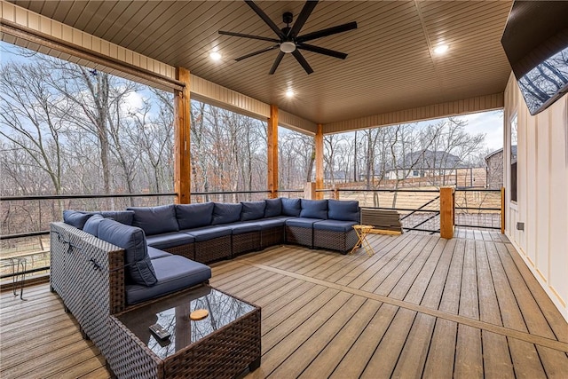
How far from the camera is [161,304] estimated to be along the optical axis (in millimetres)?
1623

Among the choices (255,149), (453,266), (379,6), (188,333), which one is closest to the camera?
(188,333)

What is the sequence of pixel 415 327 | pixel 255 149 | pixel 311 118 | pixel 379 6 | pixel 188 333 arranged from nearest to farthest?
pixel 188 333 → pixel 415 327 → pixel 379 6 → pixel 311 118 → pixel 255 149

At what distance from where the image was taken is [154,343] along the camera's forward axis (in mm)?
1198

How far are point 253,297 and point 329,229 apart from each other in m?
2.06

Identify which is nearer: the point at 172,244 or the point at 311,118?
the point at 172,244

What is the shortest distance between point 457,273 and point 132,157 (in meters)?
7.05

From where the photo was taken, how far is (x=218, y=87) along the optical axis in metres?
5.14

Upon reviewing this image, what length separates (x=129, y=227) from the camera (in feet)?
5.74

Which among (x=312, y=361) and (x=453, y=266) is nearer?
(x=312, y=361)

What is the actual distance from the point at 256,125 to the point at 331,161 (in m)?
3.98

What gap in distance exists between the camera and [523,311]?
2205mm

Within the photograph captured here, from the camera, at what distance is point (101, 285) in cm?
158

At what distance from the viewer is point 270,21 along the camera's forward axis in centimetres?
249

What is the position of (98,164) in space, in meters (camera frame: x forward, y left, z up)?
(5.48, 4.17, 0.56)

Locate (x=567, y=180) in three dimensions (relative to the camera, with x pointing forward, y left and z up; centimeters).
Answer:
(210, -244, 8)

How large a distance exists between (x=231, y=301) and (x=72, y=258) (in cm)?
154

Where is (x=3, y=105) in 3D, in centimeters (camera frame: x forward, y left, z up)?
(403, 463, 139)

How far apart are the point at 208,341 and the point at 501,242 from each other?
568 centimetres

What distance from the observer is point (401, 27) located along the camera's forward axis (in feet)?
10.6

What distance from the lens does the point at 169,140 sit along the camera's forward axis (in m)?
6.93

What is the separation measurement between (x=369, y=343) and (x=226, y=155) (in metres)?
7.57

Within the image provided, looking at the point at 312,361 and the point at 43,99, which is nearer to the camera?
the point at 312,361
